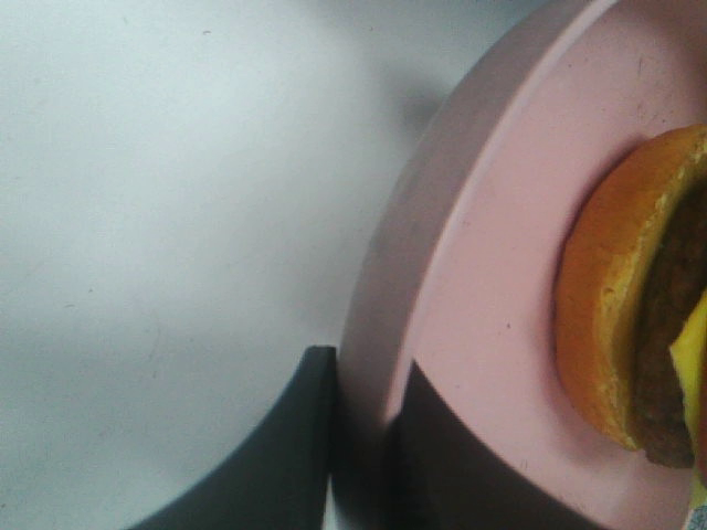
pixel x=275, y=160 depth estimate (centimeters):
21.0
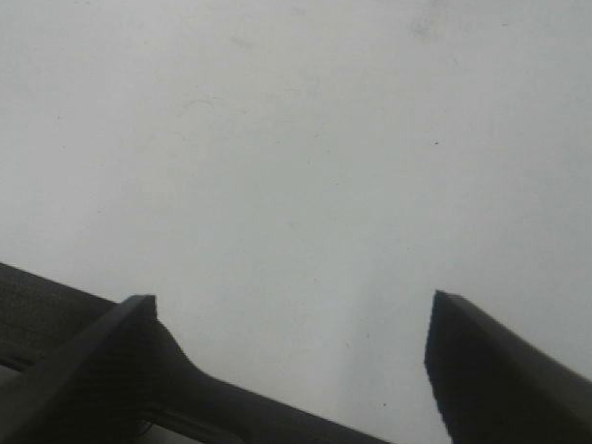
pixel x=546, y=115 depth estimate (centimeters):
36.2
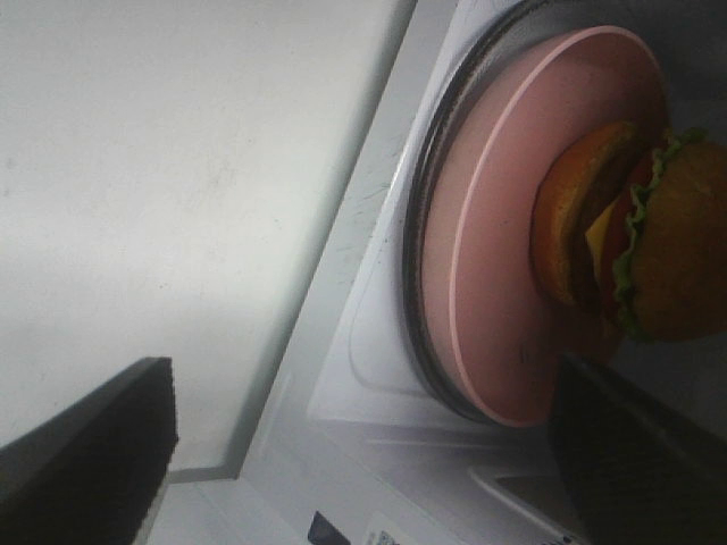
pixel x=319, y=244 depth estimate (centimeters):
29.2
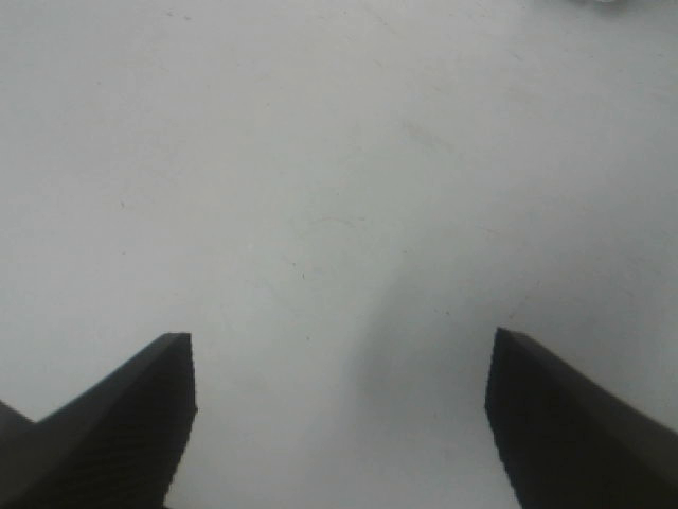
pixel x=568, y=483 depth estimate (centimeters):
8.6
